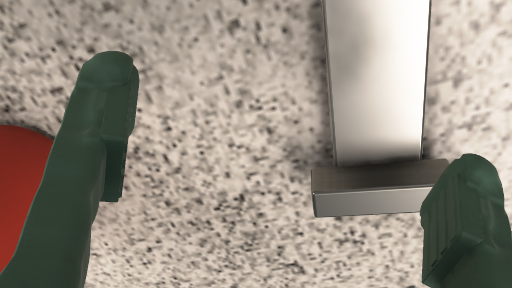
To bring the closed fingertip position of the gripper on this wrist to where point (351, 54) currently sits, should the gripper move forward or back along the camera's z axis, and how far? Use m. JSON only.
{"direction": "forward", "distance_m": 0.046}

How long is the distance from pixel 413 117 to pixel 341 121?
0.034 meters

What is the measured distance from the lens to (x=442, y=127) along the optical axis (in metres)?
0.209

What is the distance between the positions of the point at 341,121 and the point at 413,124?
35mm

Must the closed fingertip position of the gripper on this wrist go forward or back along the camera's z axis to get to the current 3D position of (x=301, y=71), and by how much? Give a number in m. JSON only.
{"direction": "forward", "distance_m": 0.065}

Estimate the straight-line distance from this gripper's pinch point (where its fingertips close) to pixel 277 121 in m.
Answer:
0.083

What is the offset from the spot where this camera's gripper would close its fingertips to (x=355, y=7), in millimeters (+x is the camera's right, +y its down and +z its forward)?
(31, -56, 35)

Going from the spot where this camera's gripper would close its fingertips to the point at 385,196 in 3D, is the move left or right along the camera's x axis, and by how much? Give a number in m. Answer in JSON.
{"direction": "right", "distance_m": 0.052}

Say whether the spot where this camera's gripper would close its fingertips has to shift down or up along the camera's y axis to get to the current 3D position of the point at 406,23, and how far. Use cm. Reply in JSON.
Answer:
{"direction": "up", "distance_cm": 4.9}

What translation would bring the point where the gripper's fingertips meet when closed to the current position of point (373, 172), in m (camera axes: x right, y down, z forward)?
(0.049, 0.016, 0.071)

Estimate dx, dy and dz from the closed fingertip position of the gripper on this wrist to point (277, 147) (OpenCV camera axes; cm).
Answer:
(0.1, 0.4, 9.1)

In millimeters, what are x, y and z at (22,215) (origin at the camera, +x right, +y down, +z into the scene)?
(-114, 35, 198)

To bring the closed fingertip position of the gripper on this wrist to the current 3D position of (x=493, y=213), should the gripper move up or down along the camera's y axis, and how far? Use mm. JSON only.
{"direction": "down", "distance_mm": 21}

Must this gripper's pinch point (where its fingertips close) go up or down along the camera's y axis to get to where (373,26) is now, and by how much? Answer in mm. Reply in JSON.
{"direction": "up", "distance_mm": 49}

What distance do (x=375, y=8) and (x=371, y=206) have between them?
0.308 ft

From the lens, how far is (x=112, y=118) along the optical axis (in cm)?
10.0

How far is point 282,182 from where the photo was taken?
0.785 feet

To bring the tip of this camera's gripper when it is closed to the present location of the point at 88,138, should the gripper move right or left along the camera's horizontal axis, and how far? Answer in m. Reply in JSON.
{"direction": "left", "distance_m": 0.049}

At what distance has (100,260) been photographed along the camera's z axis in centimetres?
29.5

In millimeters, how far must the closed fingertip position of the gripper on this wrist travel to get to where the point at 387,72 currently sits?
75
